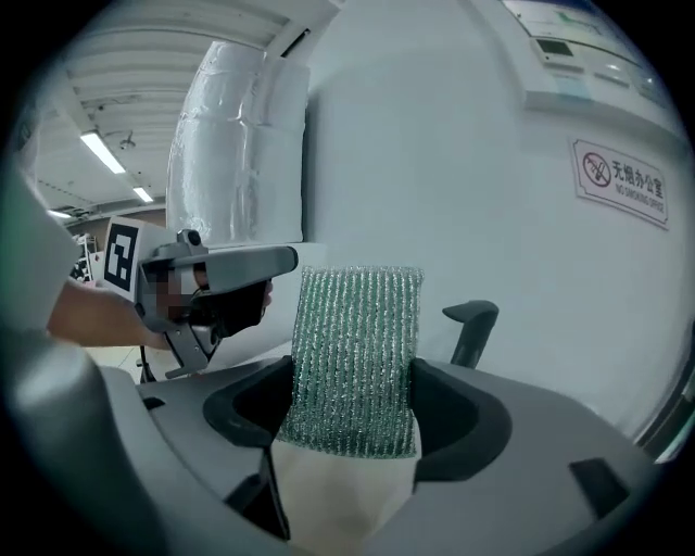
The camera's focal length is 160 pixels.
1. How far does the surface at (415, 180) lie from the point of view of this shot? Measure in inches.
~12.2 in
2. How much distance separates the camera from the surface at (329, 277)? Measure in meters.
~0.099 m
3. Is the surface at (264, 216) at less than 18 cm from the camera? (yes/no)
no
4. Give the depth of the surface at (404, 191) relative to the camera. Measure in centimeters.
~33.0 cm
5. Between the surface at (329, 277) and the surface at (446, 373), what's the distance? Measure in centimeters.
~7.8 cm
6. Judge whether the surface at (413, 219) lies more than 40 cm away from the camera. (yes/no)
no
